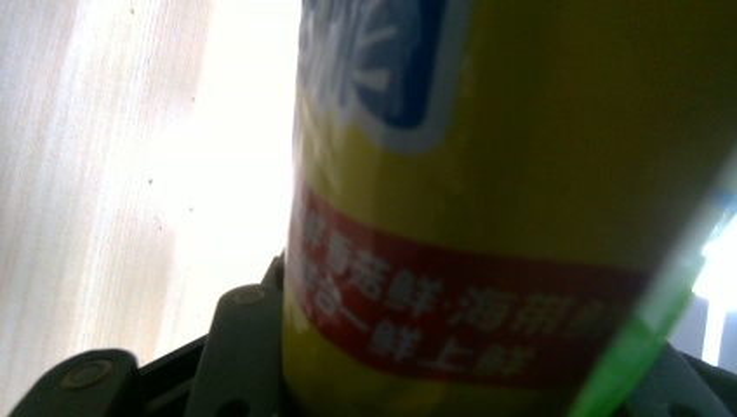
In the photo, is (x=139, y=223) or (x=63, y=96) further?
(x=139, y=223)

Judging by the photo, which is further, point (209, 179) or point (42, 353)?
point (209, 179)

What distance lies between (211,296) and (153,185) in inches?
3.76

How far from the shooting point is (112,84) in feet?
0.533

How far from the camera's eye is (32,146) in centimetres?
13.5

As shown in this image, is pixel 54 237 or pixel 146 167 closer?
pixel 54 237

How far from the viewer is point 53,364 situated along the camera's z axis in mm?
154

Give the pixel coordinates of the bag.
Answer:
(522, 209)

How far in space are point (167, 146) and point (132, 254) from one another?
58 mm

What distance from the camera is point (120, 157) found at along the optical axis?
171 millimetres

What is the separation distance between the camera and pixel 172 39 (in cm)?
19.3

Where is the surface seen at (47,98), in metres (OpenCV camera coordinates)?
(-0.118, -0.041, 0.138)

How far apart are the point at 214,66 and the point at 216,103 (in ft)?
0.070

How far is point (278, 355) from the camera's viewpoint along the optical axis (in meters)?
0.068

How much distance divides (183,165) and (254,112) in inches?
3.30

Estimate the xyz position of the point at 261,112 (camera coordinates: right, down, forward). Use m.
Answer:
(-0.081, -0.074, 0.288)

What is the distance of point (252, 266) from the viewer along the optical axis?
309 millimetres

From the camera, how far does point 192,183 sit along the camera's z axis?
0.727ft
